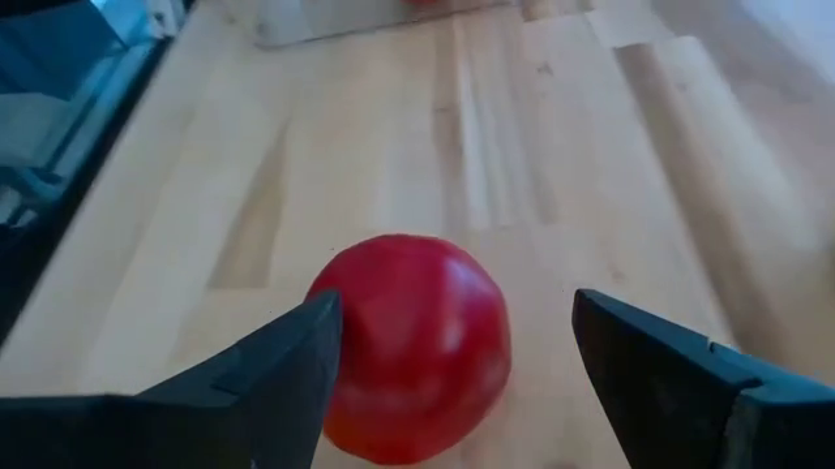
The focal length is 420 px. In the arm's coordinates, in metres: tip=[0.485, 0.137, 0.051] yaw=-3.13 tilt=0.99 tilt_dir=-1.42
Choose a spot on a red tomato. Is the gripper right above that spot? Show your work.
Red tomato: pixel (411, 341)
Going straight down, the gripper lands at: (467, 314)
Gap right in the picture ≈ -0.014 m
Gap up in the picture ≈ -0.009 m
Picture right, in the arm's axes = (cos(yaw), sin(yaw)) = (cos(-3.13), sin(-3.13)) = (-1.000, -0.012)
Picture up, in the arm's axes = (-sin(yaw), cos(yaw)) = (0.012, -1.000)
Move = gap right × picture right + gap up × picture up = -0.014 × (-1.000, -0.012) + (-0.009) × (0.012, -1.000) = (0.014, 0.009) m
Target = tip + move = (0.485, 0.137) + (0.014, 0.009) = (0.499, 0.146) m
Distance to move = √(0.014² + 0.009²) = 0.017 m
Lined up (within 0.02 m)? 0.017 < 0.02, so yes
